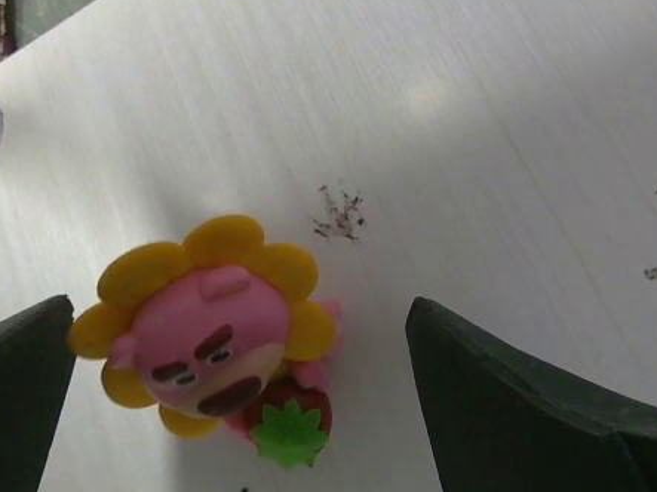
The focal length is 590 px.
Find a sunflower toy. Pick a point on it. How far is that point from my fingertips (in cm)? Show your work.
Where the fingertips would meet: at (239, 312), depth: about 14.9 cm
Sunflower toy: at (208, 331), depth: about 11.8 cm
Forward = object depth - fingertip depth = 11.8 - 14.9 = -3.1 cm
Right of the fingertips: about -0.5 cm
Down from the fingertips: about 0.0 cm
Total distance = sqrt(forward^2 + right^2 + down^2) = sqrt((-3.1)^2 + (-0.5)^2 + 0.0^2) = 3.1 cm
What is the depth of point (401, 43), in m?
0.166
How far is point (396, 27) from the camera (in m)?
0.167
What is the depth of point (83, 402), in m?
0.184
